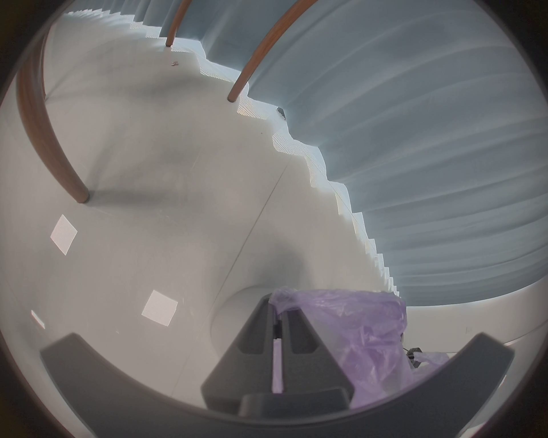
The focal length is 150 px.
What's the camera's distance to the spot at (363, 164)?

41.0 cm

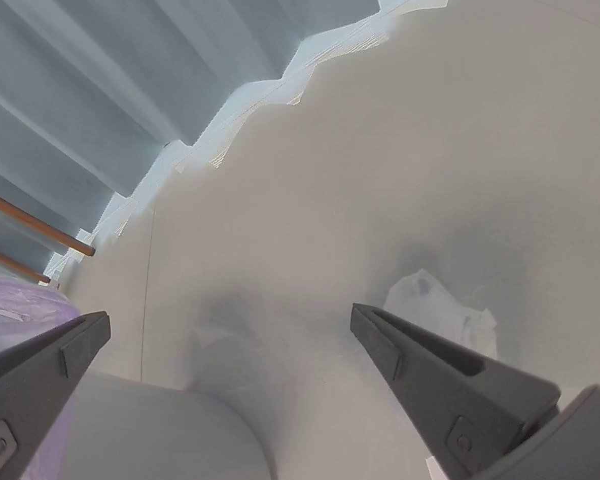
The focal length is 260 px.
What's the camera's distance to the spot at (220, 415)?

21.4 cm

